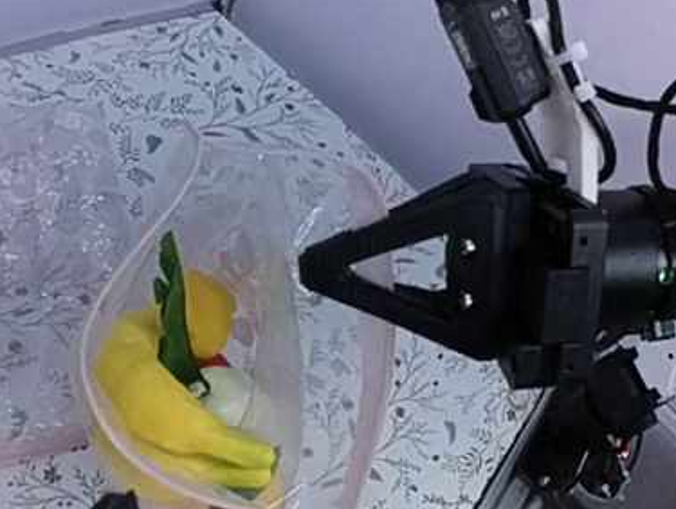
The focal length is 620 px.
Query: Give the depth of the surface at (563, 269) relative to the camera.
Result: 192 millimeters.
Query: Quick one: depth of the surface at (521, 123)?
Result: 214 millimeters.
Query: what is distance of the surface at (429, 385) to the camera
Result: 620 millimeters.
